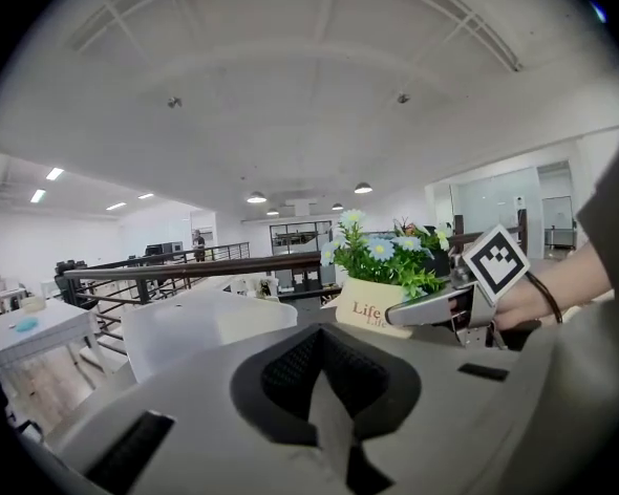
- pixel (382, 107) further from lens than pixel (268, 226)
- No
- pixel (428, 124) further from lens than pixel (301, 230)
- No
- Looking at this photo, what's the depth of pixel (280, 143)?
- 3.30 m
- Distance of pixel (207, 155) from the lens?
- 3.00 m
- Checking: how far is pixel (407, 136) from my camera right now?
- 3.09 m
